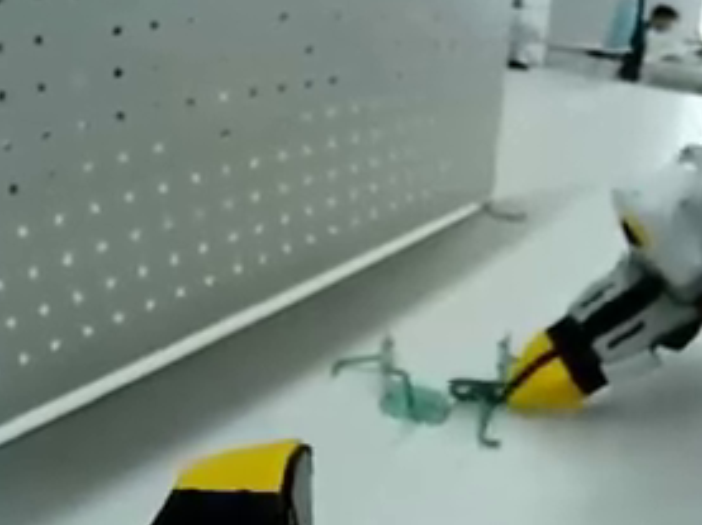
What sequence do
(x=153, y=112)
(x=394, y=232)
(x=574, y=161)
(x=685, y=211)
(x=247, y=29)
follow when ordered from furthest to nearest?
(x=574, y=161) > (x=394, y=232) > (x=247, y=29) > (x=153, y=112) > (x=685, y=211)

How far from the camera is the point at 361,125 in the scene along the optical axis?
0.455 m

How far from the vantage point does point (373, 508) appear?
272mm

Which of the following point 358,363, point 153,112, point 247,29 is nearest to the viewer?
point 153,112

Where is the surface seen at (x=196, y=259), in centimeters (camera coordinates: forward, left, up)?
(38.2, 11.4, -0.1)

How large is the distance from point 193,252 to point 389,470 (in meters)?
0.198

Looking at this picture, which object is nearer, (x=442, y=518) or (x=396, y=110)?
(x=442, y=518)

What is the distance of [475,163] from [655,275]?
33.8cm

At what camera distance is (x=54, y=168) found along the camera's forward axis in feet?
0.934

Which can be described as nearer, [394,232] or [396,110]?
[396,110]

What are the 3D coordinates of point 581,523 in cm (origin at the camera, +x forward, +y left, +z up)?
(24.5, -11.1, -14.4)

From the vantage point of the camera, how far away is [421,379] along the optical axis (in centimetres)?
36.7

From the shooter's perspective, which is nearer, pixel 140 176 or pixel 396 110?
pixel 140 176

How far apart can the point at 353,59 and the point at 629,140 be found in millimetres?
757

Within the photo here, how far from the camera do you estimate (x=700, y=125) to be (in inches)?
43.65

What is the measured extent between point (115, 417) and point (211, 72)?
23.5 cm

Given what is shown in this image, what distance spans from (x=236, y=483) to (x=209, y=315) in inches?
12.77

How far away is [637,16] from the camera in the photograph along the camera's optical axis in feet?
6.144

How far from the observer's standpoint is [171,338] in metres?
0.387

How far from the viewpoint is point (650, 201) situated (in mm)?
257

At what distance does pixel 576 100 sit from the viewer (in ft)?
4.303

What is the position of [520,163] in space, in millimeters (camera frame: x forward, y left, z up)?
(799, -263, 154)
